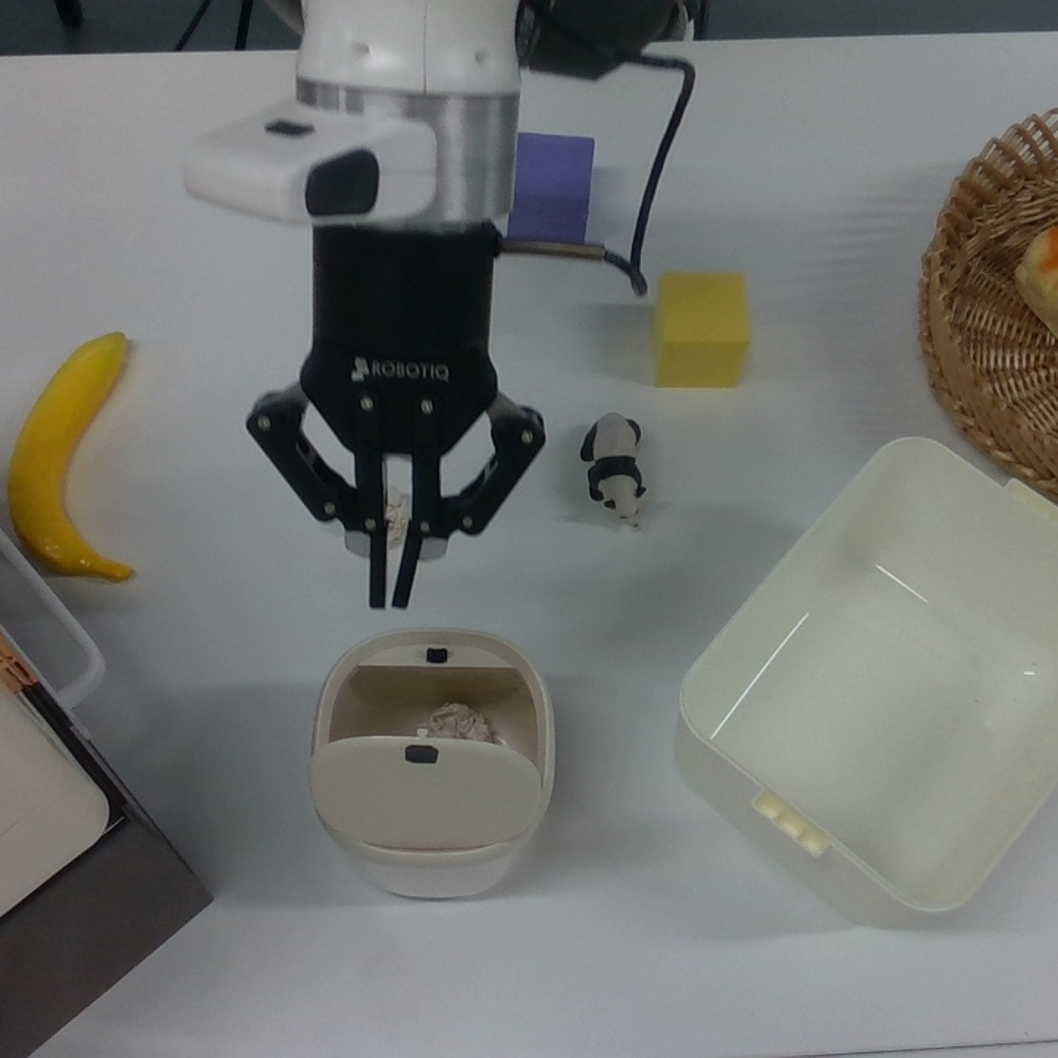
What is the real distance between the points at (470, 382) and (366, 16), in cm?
15.1
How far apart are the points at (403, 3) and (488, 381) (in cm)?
15.4
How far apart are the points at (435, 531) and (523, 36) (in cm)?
22.0
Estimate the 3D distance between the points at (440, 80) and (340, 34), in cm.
4.1
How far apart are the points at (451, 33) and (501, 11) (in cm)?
2.5
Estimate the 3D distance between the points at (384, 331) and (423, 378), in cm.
3.9
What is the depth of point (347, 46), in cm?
47.8
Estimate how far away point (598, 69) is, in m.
0.600
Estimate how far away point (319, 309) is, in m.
0.532
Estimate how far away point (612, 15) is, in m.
0.565
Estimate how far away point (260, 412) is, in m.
0.555
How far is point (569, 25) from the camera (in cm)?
56.6
